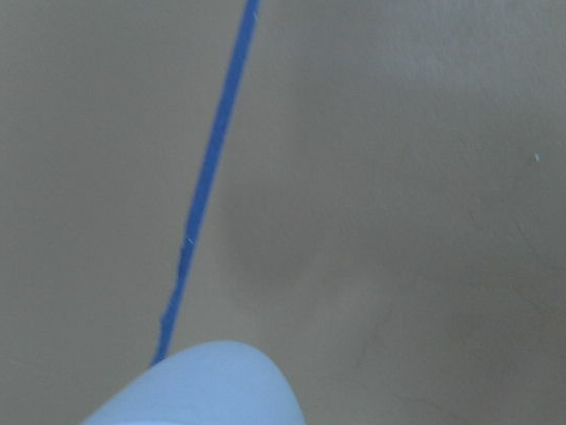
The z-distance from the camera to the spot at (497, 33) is 0.267 metres.
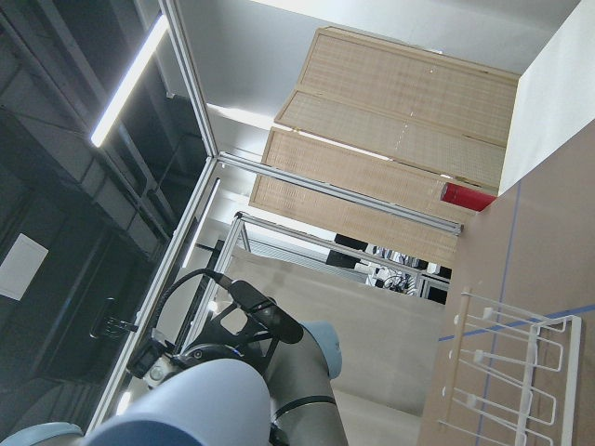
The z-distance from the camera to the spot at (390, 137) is 2.095 metres.
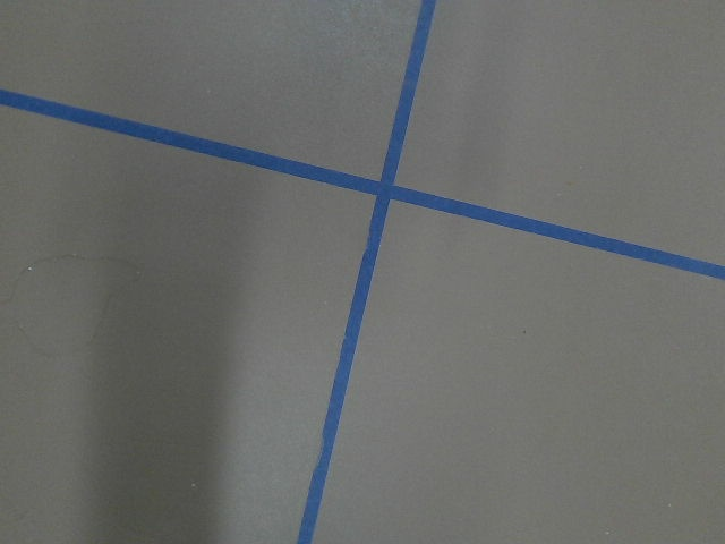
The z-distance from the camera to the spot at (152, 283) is 0.359 metres.
